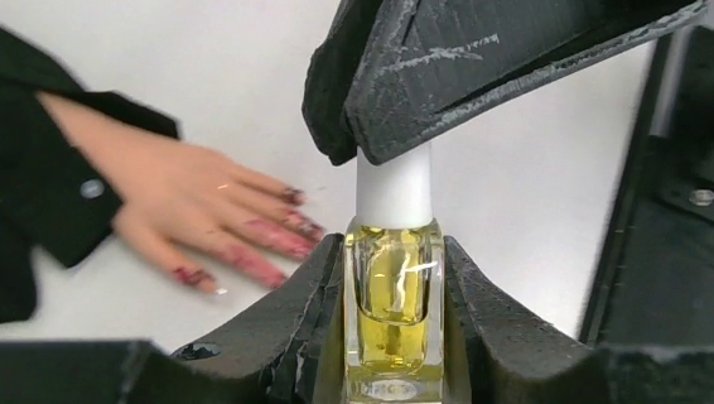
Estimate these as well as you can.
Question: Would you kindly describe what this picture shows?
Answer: A black gripper is around a small clear bottle of yellow liquid with a white cap, while a hand with red-stained fingers and a black sleeve rests on a white surface behind it.

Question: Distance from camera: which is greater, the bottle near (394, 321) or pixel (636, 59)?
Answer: Pixel (636, 59) is farther.

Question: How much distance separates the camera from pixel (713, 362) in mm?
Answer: It's about 32 mm away.

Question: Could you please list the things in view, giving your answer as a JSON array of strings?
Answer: ["glass bottle with yellow liquid", "hand with red marks on the fingers", "black sleeve with a button", "black gripper", "white surface"]

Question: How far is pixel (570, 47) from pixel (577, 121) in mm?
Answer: roughly 370 mm

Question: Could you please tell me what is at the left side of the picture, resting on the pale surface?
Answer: It is a hand coming out of a dark sleeve.

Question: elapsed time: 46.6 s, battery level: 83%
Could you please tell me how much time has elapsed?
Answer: The elapsed time is 46.6 s.

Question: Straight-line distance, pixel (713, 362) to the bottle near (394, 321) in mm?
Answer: Straight line: 83 mm.

